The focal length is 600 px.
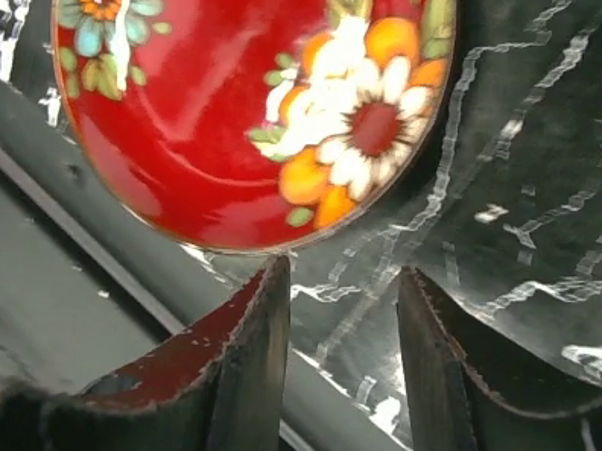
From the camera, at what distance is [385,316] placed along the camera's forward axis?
221mm

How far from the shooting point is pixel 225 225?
0.722 ft

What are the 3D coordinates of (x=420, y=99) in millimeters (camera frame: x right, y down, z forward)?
(38, -41, 188)

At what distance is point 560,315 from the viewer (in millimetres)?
195

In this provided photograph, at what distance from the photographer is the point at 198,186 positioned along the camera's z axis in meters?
0.23

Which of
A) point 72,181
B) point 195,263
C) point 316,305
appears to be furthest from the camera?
point 72,181

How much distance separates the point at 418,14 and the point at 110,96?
0.13 metres

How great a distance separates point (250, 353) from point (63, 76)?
183 mm

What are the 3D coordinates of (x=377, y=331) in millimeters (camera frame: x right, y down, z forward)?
(29, 40, 223)

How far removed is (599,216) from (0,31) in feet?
0.87

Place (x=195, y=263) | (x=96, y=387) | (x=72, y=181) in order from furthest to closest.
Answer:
(x=72, y=181) > (x=195, y=263) > (x=96, y=387)

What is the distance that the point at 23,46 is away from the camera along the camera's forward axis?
27.2cm

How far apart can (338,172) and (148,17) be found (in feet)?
0.33

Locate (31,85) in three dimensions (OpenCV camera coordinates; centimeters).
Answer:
(-12.1, -6.3, 27.3)

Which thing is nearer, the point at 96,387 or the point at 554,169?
the point at 96,387

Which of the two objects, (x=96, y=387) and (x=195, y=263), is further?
(x=195, y=263)

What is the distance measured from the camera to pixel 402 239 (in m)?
0.21

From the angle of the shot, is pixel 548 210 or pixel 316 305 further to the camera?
pixel 316 305

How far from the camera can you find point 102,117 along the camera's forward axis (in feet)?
0.78

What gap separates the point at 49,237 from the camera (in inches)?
11.09

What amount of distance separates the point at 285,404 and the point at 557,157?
0.14 meters

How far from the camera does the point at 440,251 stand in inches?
8.21

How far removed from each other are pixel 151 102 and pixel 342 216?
0.305 ft
